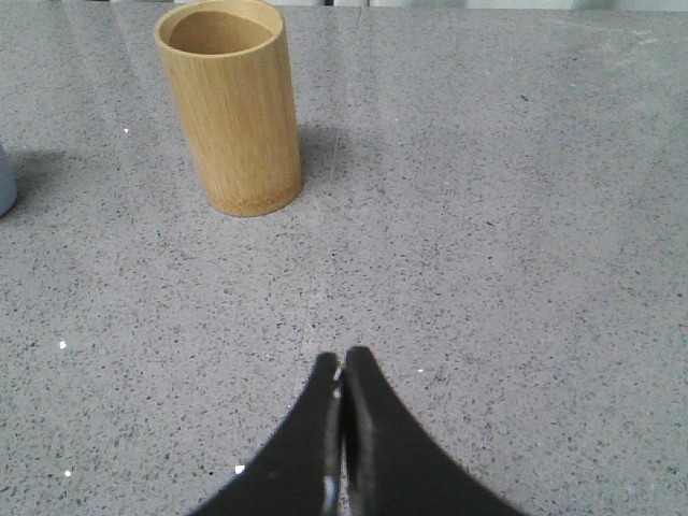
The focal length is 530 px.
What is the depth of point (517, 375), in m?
0.305
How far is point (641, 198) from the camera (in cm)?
40.3
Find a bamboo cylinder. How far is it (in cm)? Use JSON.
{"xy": [252, 75], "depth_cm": 31.4}
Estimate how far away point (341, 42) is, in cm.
58.0
